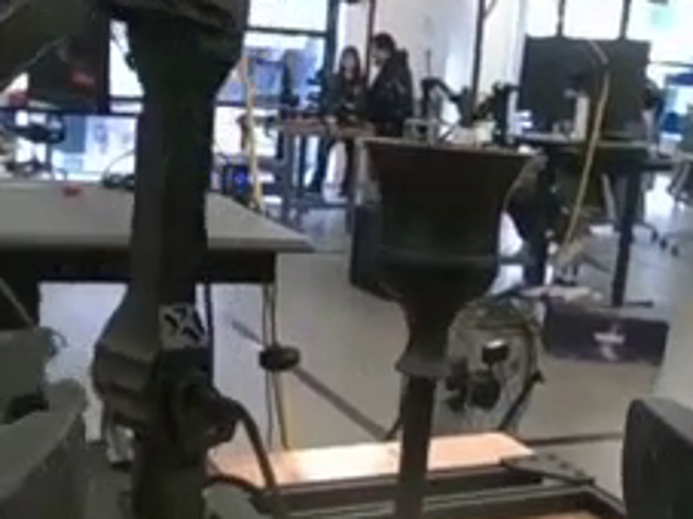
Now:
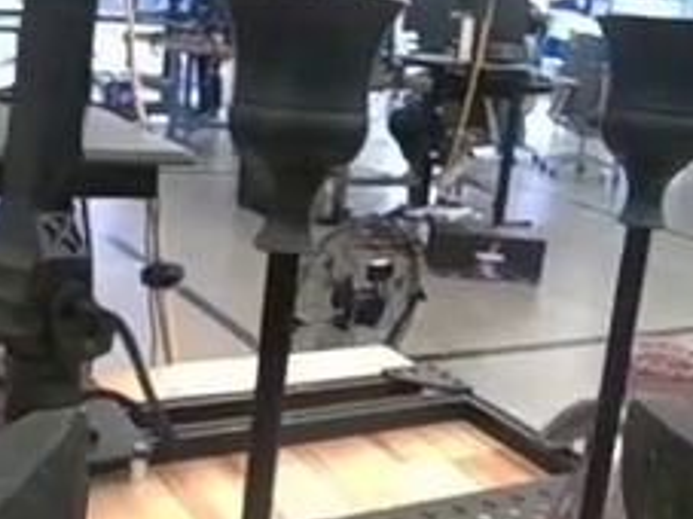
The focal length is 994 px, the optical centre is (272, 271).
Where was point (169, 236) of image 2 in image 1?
[285, 320]
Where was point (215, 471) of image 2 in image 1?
out of view
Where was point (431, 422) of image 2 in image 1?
[552, 514]
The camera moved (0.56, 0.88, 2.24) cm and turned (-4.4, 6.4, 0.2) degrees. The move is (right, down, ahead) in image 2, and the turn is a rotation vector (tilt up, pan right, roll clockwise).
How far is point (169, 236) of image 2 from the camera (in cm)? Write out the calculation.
In image 1: (285, 320)
Lens distortion: small
Without the rotation = (285, 320) rotated by (4.4, -6.4, -0.2) degrees = (174, 244)
Parallax in y = 244 - 236 = 8 px, too small to triangulate
Depth ~ 468.8 cm
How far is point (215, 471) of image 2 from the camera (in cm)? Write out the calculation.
In image 1: out of view, so can't triangulate
Depth ~ 73.1 cm
